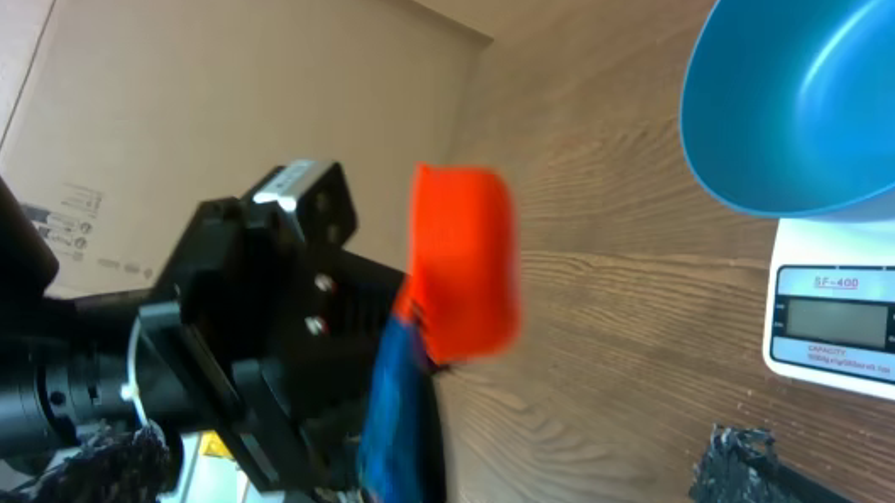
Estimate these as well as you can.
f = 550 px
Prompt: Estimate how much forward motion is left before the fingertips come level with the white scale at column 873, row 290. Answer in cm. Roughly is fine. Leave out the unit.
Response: 17

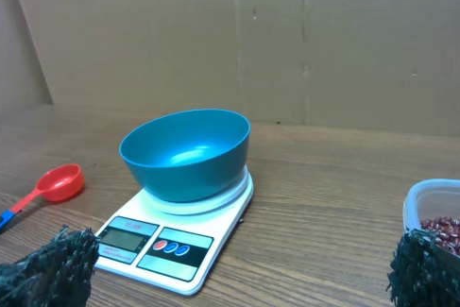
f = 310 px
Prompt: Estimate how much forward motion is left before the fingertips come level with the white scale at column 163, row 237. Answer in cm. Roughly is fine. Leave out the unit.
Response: 19

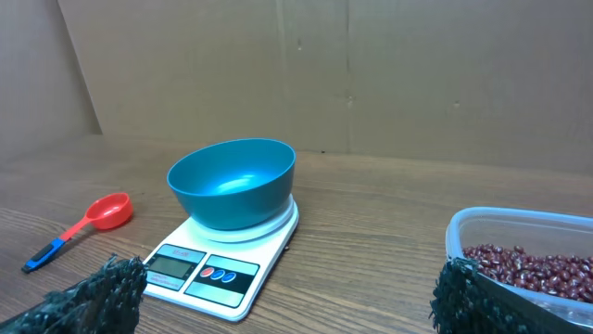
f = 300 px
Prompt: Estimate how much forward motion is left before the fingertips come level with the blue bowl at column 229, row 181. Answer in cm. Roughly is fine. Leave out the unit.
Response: 34

